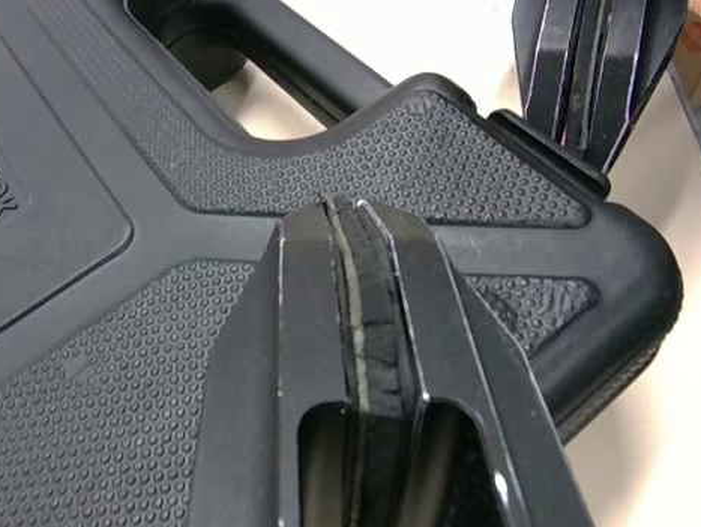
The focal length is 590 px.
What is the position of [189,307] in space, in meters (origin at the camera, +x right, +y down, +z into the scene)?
(-0.029, 0.008, 0.107)

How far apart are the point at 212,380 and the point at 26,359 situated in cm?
6.0

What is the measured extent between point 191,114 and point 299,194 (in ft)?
0.126

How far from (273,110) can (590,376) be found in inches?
5.90

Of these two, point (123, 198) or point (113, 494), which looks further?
point (123, 198)

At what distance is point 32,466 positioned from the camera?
3.70 inches

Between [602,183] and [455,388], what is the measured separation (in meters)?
0.083

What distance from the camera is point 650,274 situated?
103 millimetres

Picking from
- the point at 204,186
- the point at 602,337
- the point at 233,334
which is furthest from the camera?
the point at 204,186

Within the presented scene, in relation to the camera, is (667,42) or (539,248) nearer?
(539,248)

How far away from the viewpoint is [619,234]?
0.107 meters

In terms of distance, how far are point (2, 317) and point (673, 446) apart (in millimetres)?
150

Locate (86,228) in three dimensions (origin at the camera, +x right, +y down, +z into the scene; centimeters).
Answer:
(-5.5, -0.7, 12.0)

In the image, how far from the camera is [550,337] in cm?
9.8

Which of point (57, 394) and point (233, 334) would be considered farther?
point (57, 394)

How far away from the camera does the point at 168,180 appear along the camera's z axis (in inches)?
4.91

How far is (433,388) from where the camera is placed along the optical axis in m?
0.056

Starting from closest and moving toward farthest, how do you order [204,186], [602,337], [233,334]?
[233,334], [602,337], [204,186]

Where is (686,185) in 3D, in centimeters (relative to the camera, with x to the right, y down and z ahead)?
(10.1, -2.4, 18.1)

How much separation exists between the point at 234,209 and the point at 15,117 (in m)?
0.071

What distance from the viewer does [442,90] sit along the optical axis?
12.7 cm

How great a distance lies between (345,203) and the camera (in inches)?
4.21

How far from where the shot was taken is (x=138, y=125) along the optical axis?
0.136 metres
